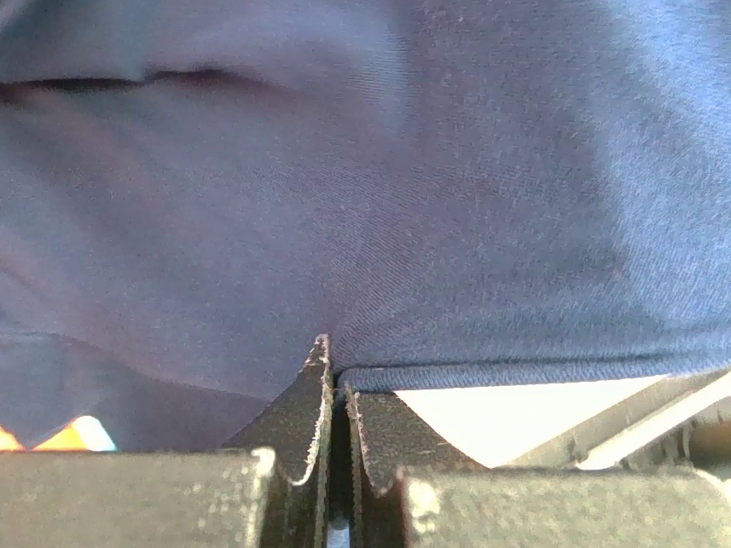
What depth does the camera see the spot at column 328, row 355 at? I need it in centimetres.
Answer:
12.6 cm
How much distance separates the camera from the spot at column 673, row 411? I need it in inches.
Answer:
23.6 in
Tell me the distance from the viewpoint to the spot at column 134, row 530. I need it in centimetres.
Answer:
3.0 cm
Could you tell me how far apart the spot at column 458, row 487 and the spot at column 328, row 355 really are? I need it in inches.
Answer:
3.7 in
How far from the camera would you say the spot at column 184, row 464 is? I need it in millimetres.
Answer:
33 mm
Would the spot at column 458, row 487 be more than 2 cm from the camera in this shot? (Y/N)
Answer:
Y
